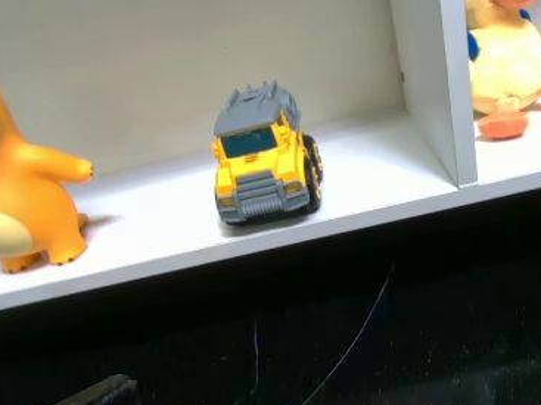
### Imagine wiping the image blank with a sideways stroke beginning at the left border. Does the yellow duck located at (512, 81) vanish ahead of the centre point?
no

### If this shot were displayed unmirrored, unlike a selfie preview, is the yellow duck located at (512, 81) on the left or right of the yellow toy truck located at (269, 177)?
right

